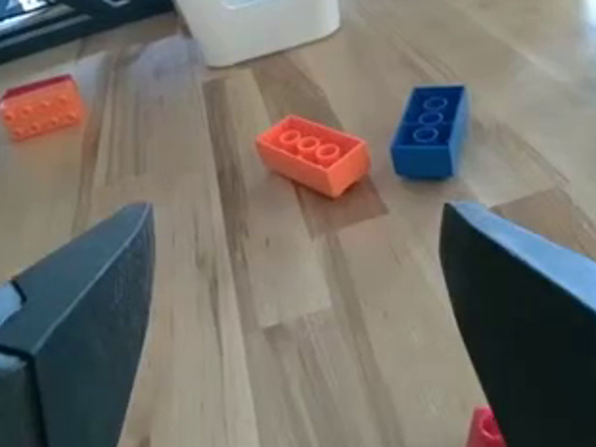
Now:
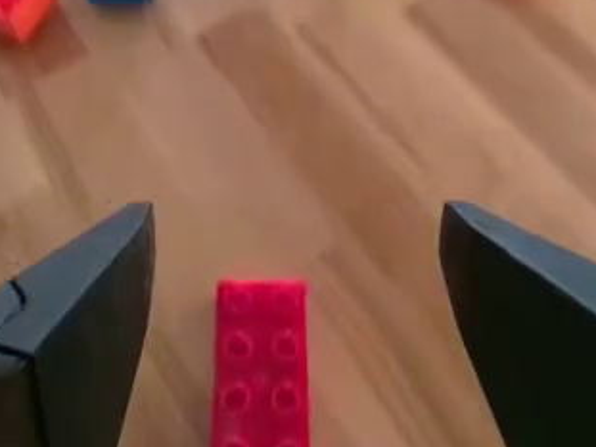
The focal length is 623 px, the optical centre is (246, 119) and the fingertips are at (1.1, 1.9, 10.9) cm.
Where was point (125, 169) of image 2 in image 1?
[400, 304]
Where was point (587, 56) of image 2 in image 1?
out of view
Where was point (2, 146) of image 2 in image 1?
[300, 273]
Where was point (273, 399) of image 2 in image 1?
out of view
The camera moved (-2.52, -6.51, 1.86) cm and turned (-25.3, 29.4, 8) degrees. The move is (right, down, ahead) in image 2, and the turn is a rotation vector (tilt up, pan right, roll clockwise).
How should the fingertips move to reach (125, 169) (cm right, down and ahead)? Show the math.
Same point in image 1: (400, 304)
Lens distortion: small
Without the rotation = (400, 304) rotated by (25.3, -29.4, -8) degrees = (73, 18)
Shift in y = 18 - 169 = -151 px
Pixels from centre = 18 - 119 = -101 px
Depth = (focal length * move down - pixels from centre * move ahead) / shift = (623 * (-6.51) - (-101) * 1.86) / (-151) = (-4055.73 - (-187.86)) / (-151) = -3867.87 / (-151) = 25.6 cm
Right of the camera = (x - centre x) * depth / focal length = (125 - 246) * 25.6 / 623 = -5.0 cm
Down from the camera = (y - centre y) * depth / focal length = (169 - 119) * 25.6 / 623 = 2.1 cm
Offset = (right, down, depth) - fingertips = (-5.0, 2.1, 25.6) - (1.1, 1.9, 10.9) = (-6.1, 0.2, 14.7) cm
If I closed now, would that point be between the fingertips? no
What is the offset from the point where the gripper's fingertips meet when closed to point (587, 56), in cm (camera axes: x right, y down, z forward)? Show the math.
Same point in image 1: out of view, so can't triangulate
Estimated depth: about 29.1 cm
Right of the camera: about 16.1 cm
Down from the camera: about -2.9 cm
Offset = (right, down, depth) - fingertips = (16.1, -2.9, 29.1) - (1.1, 1.9, 10.9) = (15.0, -4.8, 18.2) cm
If I closed now, would that point be between the fingertips? no
